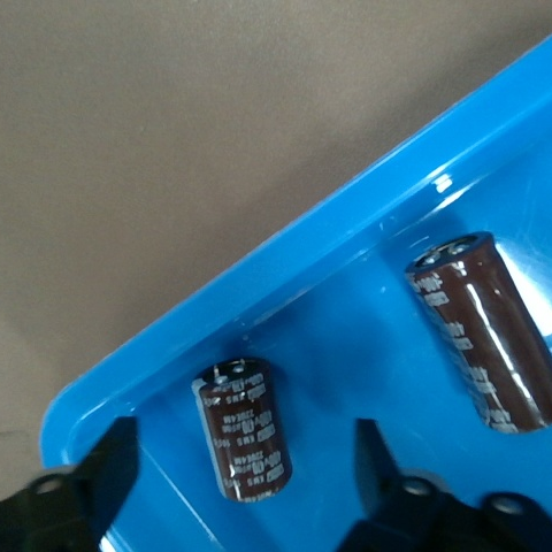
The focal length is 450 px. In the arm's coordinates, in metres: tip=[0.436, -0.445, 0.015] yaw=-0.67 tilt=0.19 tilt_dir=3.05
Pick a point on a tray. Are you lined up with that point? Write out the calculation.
Tray: pixel (529, 161)
Spot straight below the gripper: (245, 449)
Offset right in the picture ≈ 0.096 m
Offset up in the picture ≈ 0.101 m
Picture right, in the arm's axes = (cos(yaw), sin(yaw)) = (cos(-0.67), sin(-0.67)) = (0.784, -0.621)
Picture up, in the arm's axes = (-sin(yaw), cos(yaw)) = (0.621, 0.784)
Move = offset right · picture right + offset up · picture up = 0.096 · (0.784, -0.621) + 0.101 · (0.621, 0.784) = (0.138, 0.020) m
New position = tip + move = (0.436, -0.445) + (0.138, 0.020) = (0.574, -0.425) m
Length of the move = √(0.138² + 0.020²) = 0.139 m
Lined up (within 0.02 m)? 0.139 ≥ 0.02, so no
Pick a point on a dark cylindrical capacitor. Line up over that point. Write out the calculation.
Dark cylindrical capacitor: pixel (519, 391)
Spot straight below the gripper: (245, 449)
Offset right in the picture ≈ 0.089 m
Offset up in the picture ≈ 0.031 m
Picture right, in the arm's axes = (cos(yaw), sin(yaw)) = (cos(-0.67), sin(-0.67)) = (0.784, -0.621)
Picture up, in the arm's axes = (-sin(yaw), cos(yaw)) = (0.621, 0.784)
Move = offset right · picture right + offset up · picture up = 0.089 · (0.784, -0.621) + 0.031 · (0.621, 0.784) = (0.089, -0.031) m
New position = tip + move = (0.436, -0.445) + (0.089, -0.031) = (0.525, -0.476) m
Length of the move = √(0.089² + (-0.031)²) = 0.094 m
Lined up before the move (within 0.02 m)? 0.094 ≥ 0.02, so no
